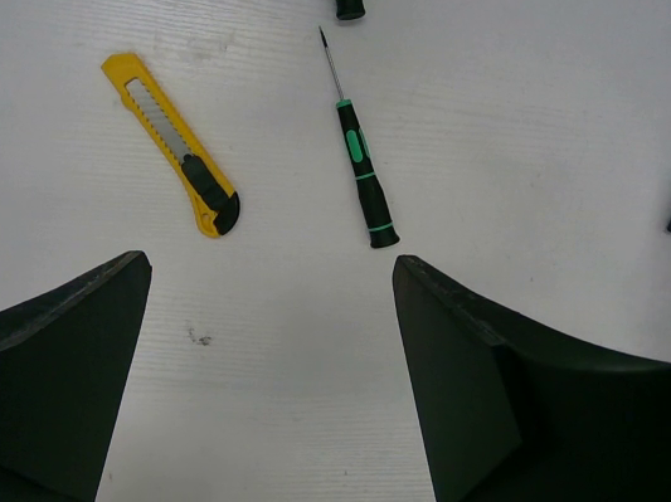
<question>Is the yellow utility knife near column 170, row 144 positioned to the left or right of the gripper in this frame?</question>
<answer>left</answer>
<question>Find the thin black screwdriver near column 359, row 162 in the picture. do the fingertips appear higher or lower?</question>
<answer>lower</answer>
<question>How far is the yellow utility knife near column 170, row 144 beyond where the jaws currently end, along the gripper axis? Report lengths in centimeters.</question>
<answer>roughly 14.3 centimeters</answer>
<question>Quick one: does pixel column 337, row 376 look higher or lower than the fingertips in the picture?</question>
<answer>lower</answer>
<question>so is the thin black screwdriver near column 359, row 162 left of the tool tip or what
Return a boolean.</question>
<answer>false</answer>
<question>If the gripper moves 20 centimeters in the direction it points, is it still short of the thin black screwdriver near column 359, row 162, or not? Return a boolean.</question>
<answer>false</answer>
